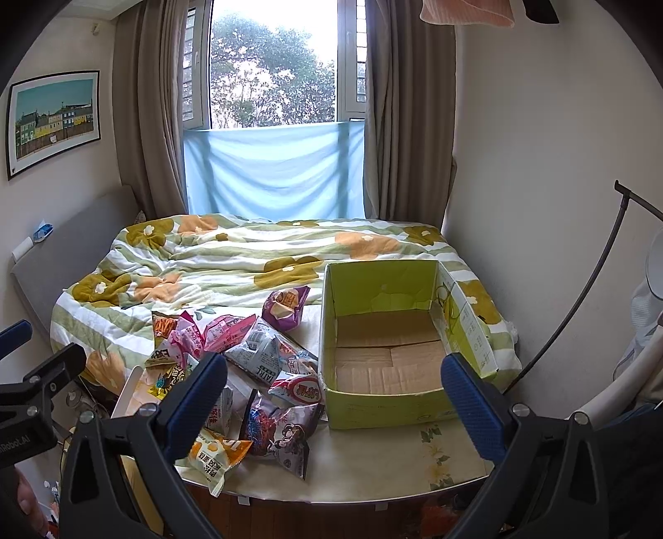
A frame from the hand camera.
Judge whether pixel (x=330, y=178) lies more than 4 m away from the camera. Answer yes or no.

No

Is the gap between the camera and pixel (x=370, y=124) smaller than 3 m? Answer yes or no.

Yes

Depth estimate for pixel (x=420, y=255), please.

1.129 m

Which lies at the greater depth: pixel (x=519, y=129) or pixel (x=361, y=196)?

Pixel (x=361, y=196)

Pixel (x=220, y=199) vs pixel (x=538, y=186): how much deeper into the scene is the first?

0.932 m

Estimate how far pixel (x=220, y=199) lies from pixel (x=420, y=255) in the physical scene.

1.359 m

